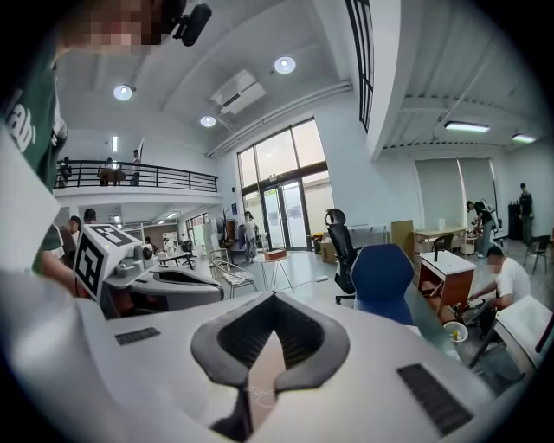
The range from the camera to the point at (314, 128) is 12 feet.
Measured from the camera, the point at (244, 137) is 14 feet away.
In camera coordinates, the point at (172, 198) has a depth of 11 feet.
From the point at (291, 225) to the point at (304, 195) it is 4 feet.
